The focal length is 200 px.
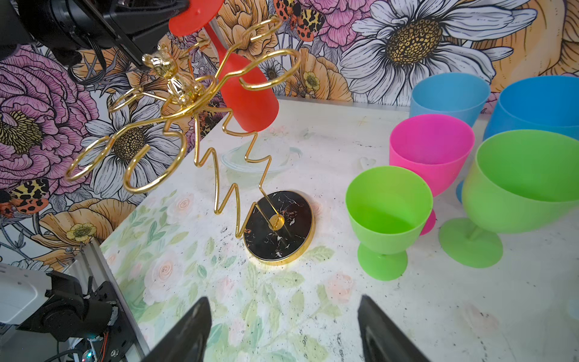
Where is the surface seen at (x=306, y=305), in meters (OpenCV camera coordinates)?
(0.038, 0.177, 0.338)

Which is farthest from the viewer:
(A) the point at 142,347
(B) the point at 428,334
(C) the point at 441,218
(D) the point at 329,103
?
(D) the point at 329,103

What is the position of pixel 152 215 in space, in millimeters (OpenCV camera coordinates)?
(-393, 66, 606)

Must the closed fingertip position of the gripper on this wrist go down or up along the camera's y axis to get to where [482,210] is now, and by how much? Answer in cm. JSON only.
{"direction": "up", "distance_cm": 3.3}

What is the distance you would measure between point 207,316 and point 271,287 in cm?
30.5

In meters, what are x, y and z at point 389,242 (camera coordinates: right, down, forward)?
(0.109, 0.049, 0.208)

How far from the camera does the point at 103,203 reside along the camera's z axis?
632mm

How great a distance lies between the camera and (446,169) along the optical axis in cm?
21.8

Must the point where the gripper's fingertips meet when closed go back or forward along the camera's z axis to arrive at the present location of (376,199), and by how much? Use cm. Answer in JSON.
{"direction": "forward", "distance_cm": 17.4}

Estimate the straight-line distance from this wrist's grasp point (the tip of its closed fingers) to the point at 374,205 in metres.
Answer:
0.22

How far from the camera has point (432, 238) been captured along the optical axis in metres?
0.33

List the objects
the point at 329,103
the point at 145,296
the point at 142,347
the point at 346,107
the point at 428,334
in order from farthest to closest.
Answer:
the point at 329,103, the point at 346,107, the point at 145,296, the point at 142,347, the point at 428,334

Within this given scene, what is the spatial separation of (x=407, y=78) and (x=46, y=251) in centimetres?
104.4

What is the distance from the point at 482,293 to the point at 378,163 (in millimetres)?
257

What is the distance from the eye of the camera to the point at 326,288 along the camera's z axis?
0.34m

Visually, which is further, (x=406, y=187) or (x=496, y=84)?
(x=496, y=84)

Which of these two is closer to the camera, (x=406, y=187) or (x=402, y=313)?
(x=406, y=187)

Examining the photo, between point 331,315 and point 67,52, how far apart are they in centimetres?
51.0

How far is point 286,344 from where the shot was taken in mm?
316

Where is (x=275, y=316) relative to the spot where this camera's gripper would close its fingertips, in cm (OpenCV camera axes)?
(-1.3, 14.8, 24.9)

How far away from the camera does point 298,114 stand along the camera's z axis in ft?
2.11

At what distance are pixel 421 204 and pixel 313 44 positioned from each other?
0.52 meters

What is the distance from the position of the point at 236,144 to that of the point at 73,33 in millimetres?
437

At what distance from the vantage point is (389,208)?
27.4 centimetres

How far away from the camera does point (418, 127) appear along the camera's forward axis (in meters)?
0.27

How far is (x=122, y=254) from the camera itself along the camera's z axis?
55.6 centimetres

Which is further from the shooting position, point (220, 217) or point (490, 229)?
point (220, 217)
